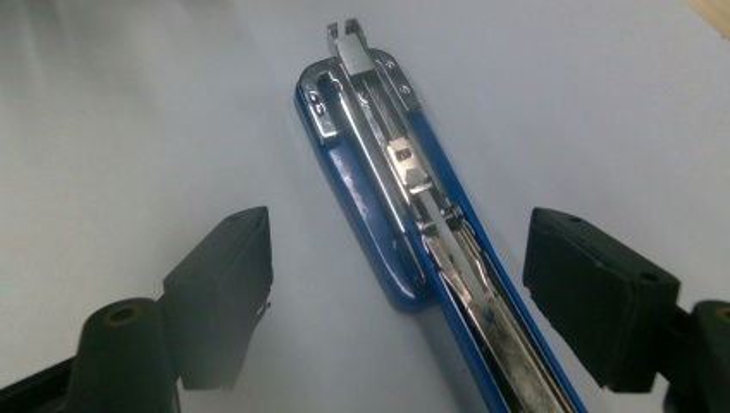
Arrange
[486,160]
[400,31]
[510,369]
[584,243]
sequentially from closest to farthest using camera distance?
[584,243] < [510,369] < [486,160] < [400,31]

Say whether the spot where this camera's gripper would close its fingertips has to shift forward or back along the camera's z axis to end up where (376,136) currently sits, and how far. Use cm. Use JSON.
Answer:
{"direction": "forward", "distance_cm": 4.6}

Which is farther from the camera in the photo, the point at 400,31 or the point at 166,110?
the point at 400,31

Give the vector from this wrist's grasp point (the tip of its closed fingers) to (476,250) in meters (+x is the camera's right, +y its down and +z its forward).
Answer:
(0.032, 0.010, 0.024)

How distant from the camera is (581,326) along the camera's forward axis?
3.03 inches

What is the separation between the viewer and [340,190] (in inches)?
6.70

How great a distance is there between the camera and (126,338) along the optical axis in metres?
0.06

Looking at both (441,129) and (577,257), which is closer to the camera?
(577,257)

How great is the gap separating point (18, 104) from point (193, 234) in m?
0.13

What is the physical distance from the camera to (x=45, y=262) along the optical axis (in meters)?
0.16

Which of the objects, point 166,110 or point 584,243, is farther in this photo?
point 166,110

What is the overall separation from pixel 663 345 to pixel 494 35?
0.21 meters

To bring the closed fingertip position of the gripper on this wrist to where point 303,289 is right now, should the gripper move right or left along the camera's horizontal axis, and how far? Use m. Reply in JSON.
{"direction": "left", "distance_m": 0.035}

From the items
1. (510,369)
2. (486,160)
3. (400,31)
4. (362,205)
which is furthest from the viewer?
(400,31)

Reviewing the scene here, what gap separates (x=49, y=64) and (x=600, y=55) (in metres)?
0.32

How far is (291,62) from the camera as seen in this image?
8.41 inches

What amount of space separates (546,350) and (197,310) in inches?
4.27

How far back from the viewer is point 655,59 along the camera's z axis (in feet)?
0.72

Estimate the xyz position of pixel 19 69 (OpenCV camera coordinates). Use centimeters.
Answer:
(-19.2, -7.6, 20.8)

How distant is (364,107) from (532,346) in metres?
0.11

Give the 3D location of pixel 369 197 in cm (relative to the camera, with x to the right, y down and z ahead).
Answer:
(0.2, -0.4, 16.6)

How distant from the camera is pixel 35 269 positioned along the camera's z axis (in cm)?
16.2

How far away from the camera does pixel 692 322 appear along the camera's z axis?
0.06m

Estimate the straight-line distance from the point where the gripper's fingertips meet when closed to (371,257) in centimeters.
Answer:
5.7

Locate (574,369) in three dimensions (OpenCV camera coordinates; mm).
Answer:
(84, 66, 150)

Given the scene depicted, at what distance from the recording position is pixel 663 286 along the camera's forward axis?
0.06 metres

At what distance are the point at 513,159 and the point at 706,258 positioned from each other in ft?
0.32
